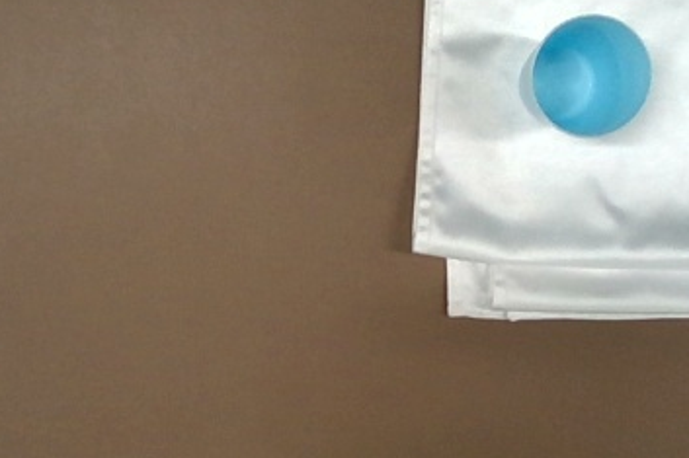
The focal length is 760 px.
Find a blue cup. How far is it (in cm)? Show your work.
Pixel: (592, 75)
Edge pixels: (555, 124), (627, 27)
Span in the image = √((627 − 555)² + (124 − 27)²) = 121 px
True span ≈ 7.6 cm
Distance = focal length × true span ÷ span in the image = 760 × 7.6 ÷ 121 = 47.7 cm
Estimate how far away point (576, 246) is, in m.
0.56
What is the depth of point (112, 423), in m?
0.59
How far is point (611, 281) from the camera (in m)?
0.56
